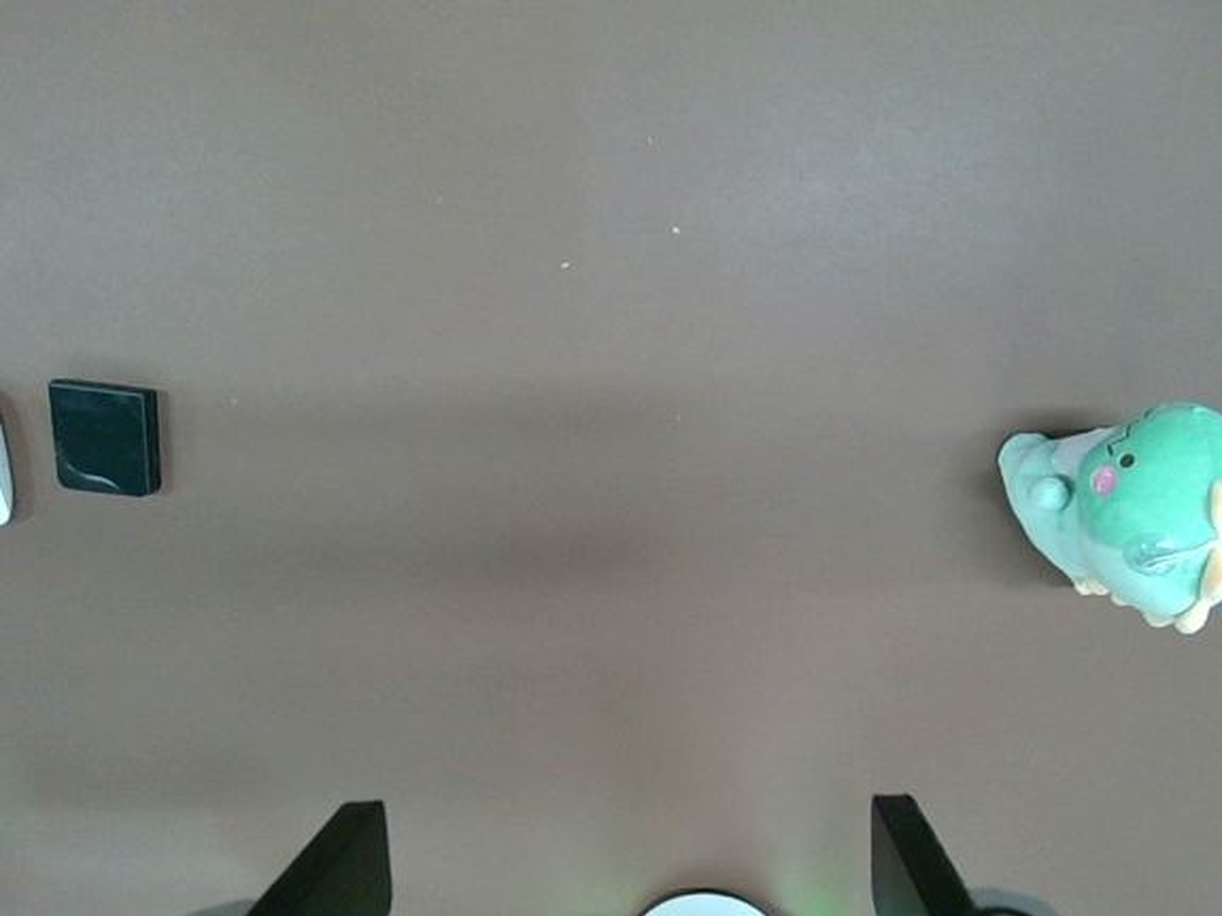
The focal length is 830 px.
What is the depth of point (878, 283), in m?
0.58
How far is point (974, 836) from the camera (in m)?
0.71
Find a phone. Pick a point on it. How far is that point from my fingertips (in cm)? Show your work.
Where the fingertips would meet: pixel (631, 812), depth ≈ 16.4 cm
Phone: pixel (105, 440), depth ≈ 61.8 cm
Ahead = object depth - fingertip depth = 61.8 - 16.4 = 45.4 cm
Right of the fingertips ≈ -42.9 cm
Down from the fingertips ≈ -11.5 cm
Total distance = √(ahead² + right² + down²) = √(45.4² + (-42.9)² + (-11.5)²) = 63.5 cm
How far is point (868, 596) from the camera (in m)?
0.65
